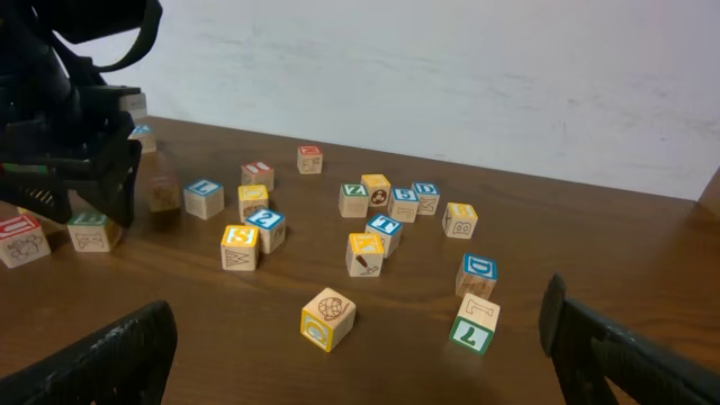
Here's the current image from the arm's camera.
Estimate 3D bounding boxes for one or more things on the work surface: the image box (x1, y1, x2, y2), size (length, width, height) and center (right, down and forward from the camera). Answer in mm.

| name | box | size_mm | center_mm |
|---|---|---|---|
| yellow wooden alphabet block | [300, 288, 357, 352] | [33, 29, 32] | [-24, 94, 279] |
| yellow wooden alphabet block | [450, 292, 501, 354] | [30, 22, 34] | [93, 100, 297] |

